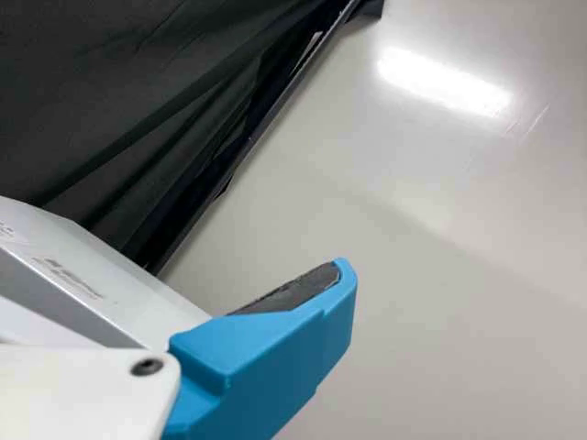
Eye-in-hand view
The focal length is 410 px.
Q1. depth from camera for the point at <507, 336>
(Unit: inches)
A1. Somewhere near 21.2 inches.

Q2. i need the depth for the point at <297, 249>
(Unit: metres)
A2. Estimated at 0.640 metres.

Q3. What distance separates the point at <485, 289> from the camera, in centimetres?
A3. The depth is 56.3 centimetres.

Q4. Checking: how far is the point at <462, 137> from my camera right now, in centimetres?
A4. That's 64.0 centimetres.

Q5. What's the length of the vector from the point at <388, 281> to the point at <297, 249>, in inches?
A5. Just about 5.7 inches.

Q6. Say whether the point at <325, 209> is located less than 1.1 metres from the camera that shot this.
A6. Yes.

